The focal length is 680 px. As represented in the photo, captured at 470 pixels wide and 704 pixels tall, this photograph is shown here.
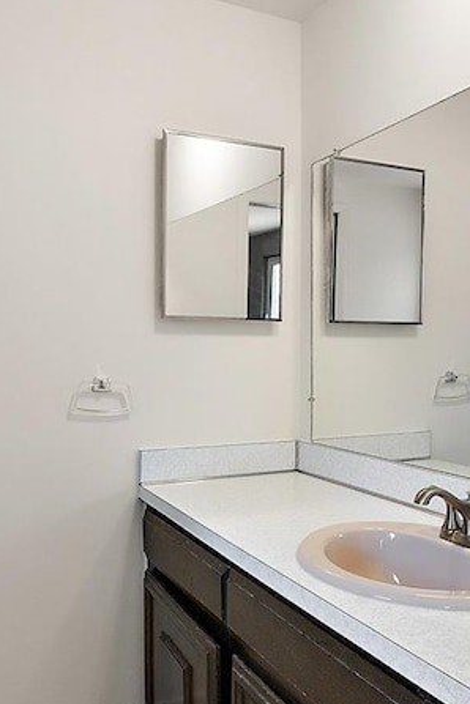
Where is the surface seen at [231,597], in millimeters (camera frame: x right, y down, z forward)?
(-9, 544, 1492)

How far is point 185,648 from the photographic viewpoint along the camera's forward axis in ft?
5.65

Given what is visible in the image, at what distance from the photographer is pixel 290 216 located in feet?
7.77

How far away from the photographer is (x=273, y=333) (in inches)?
92.3

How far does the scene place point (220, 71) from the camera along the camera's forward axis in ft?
7.38

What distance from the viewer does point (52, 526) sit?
2015 mm

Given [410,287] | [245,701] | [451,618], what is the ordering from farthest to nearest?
[410,287] → [245,701] → [451,618]

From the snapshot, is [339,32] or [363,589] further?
[339,32]

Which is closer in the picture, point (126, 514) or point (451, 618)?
point (451, 618)

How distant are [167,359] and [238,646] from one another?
948mm

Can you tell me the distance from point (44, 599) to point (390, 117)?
173 cm

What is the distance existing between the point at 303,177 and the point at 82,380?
1.04 m

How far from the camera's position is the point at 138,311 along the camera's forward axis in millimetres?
2126

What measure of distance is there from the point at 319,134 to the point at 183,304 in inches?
29.3

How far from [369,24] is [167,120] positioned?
67 centimetres

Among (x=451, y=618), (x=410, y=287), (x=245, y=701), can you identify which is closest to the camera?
(x=451, y=618)

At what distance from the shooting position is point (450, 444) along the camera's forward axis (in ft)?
5.72

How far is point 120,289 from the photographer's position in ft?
6.90

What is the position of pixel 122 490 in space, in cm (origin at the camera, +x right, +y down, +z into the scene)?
(-35, 43, 210)

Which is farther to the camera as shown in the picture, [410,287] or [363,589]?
[410,287]

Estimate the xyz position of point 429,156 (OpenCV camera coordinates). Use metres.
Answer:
(0.52, -0.52, 1.82)

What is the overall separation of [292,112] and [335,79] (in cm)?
22

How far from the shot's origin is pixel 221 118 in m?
2.25
